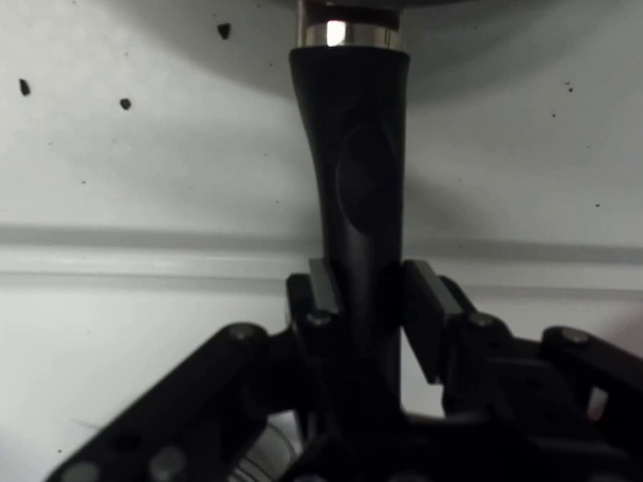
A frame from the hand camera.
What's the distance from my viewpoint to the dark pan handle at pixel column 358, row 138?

169 millimeters.

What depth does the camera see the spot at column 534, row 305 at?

265 millimeters.

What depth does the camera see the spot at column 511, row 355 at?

114 millimeters.

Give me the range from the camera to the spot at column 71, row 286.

227 millimeters.

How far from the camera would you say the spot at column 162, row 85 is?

220 millimeters.

